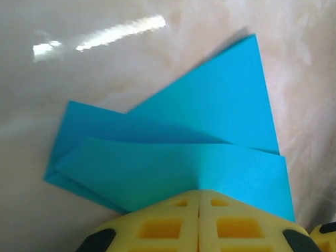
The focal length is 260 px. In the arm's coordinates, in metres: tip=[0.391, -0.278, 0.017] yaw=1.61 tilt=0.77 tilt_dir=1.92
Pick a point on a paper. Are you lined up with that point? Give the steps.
Paper: pixel (208, 117)
Going straight down, the gripper lands at: (197, 200)
Offset right in the image ≈ 0.004 m
Offset up in the image ≈ 0.030 m
Image right, in the arm's axes = (cos(yaw), sin(yaw)) = (cos(1.61), sin(1.61)) = (-0.039, 0.999)
Image up, in the arm's axes = (-sin(yaw), cos(yaw)) = (-0.999, -0.039)
Move = offset right × image right + offset up × image up = 0.004 × (-0.039, 0.999) + 0.030 × (-0.999, -0.039) = (-0.030, 0.003) m
New position = tip + move = (0.391, -0.278) + (-0.030, 0.003) = (0.361, -0.275) m
Distance to move = √((-0.030)² + 0.003²) = 0.030 m
Lined up (within 0.02 m)? 0.030 ≥ 0.02, so no
